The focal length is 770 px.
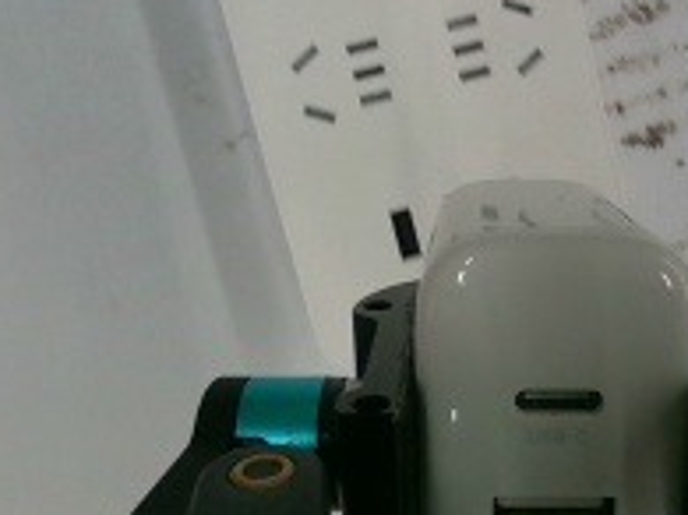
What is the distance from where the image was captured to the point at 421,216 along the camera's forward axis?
0.631 ft

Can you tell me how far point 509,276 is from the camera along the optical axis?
0.08 metres

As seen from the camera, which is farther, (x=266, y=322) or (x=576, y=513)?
(x=266, y=322)

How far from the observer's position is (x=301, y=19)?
192 millimetres

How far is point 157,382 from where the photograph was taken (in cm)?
22.8

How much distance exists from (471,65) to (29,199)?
12.7 cm

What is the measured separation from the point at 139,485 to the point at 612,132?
17.2 cm

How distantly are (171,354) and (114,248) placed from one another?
1.32 inches

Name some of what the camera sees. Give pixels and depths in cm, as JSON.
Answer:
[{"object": "white charger", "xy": [555, 460], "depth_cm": 8.2}]

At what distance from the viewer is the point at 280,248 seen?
0.735 feet

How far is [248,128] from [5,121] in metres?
0.07

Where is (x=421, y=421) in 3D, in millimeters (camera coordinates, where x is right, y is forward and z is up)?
(9, 85, -19)

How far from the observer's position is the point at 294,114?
19.3cm

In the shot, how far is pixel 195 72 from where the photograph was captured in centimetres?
22.2

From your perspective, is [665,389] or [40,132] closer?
[665,389]

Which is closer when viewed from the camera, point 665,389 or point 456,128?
point 665,389

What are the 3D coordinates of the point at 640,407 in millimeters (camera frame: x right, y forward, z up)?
(32, 80, -16)

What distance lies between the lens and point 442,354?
8.2 centimetres
